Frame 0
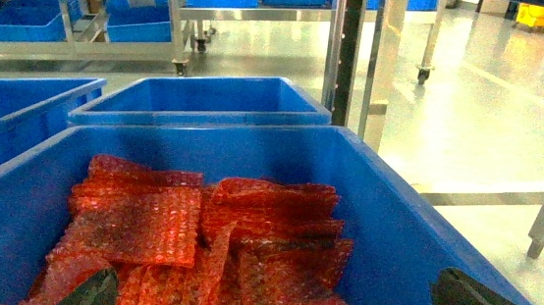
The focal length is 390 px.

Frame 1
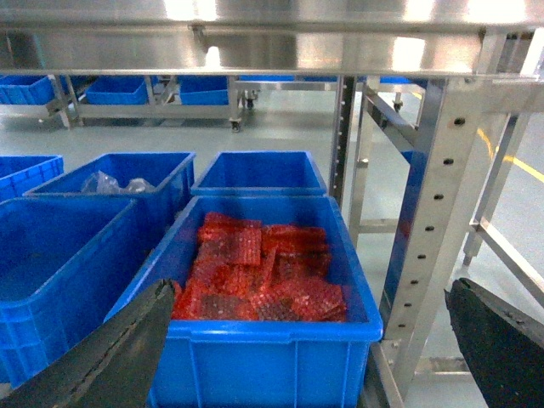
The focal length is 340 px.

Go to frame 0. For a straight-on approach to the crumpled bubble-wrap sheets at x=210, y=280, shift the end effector 1.3 inches to the left and 6.1 inches down.
